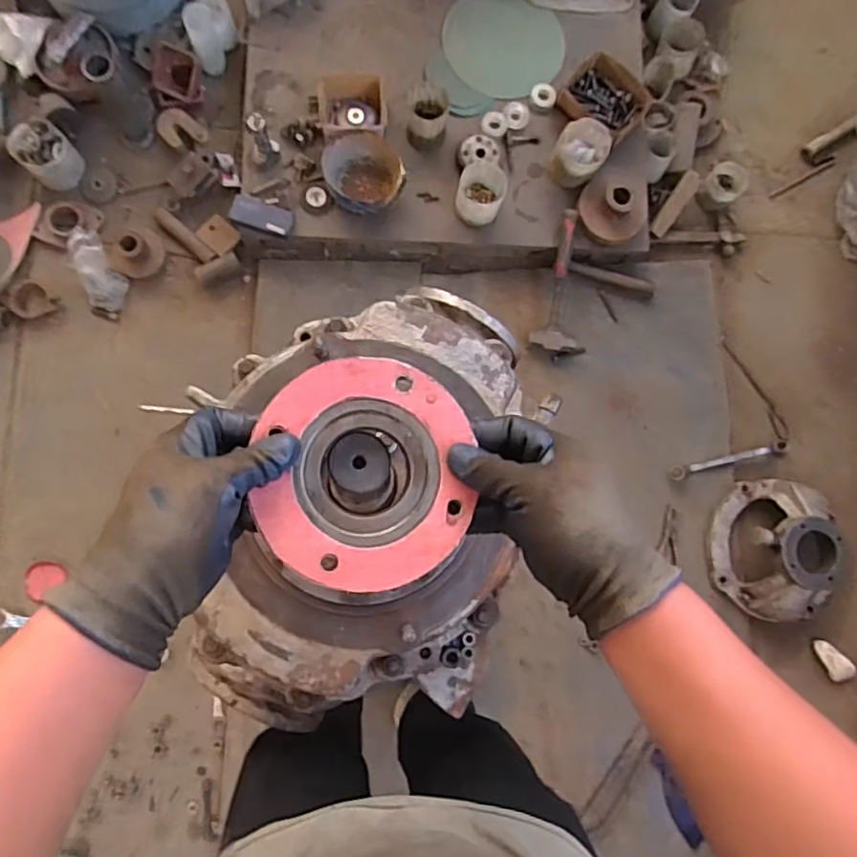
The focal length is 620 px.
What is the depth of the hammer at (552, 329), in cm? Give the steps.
Opposite edges: (564, 212), (570, 355)
Actual size across the line of sight ≈ 34.2 cm
Size in pixels = √((570 - 564)² + (355 - 212)²) = 143 px
Depth = focal length × actual size / size in pixels = 620 × 34.2 / 143 = 148.3 cm
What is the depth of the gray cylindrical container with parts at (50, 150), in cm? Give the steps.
Opposite edges: (15, 126), (79, 184)
Actual size across the line of sight ≈ 19.8 cm
Size in pixels = √((79 - 15)² + (184 - 126)²) = 86 px
Depth = focal length × actual size / size in pixels = 620 × 19.8 / 86 = 142.7 cm
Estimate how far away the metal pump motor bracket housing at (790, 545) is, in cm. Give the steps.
Opposite edges: (775, 478), (775, 623)
Actual size across the line of sight ≈ 33.5 cm
Size in pixels = 623 - 478 = 145 px
Depth = focal length × actual size / size in pixels = 620 × 33.5 / 145 = 143.2 cm
